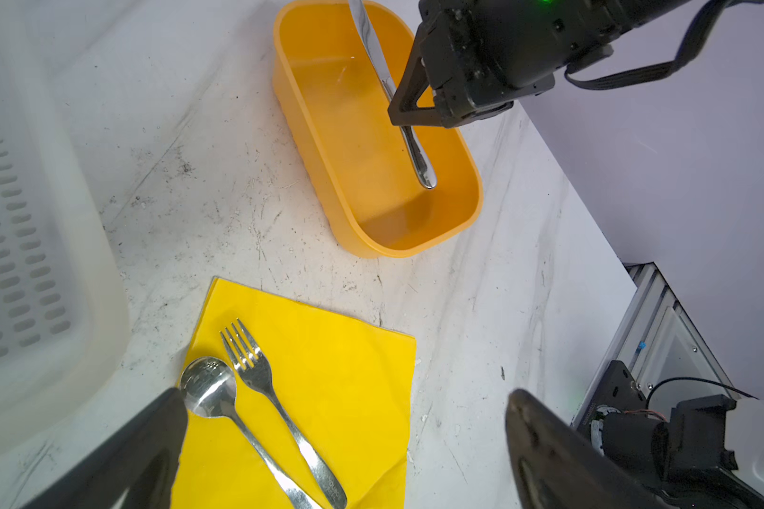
1. Relative to where the spoon at (208, 377) is, is the orange tub at (391, 217) closer to the lens or farther from it?
Farther
2. Would the fingers be to the right of the spoon at (208, 377) in this picture? Answer yes or no.
Yes
3. Would a person carrying the orange tub at (391, 217) over to the white perforated basket at (15, 306) have to move it toward the right or the left side of the photo?
Left
4. Hey, the gripper's getting a bit close to the fork at (252, 365) — which way should it scoot sideways to back off?
Right
5. To reach the silver knife at (425, 174), does the spoon at (208, 377) need to go left or right, judging by the image?
Right
6. Within the camera frame, is the silver knife at (425, 174) situated up or down from the fork at (252, 365)?
Up
7. Given the spoon at (208, 377), is the silver knife at (425, 174) down or up from it in the picture?
Up
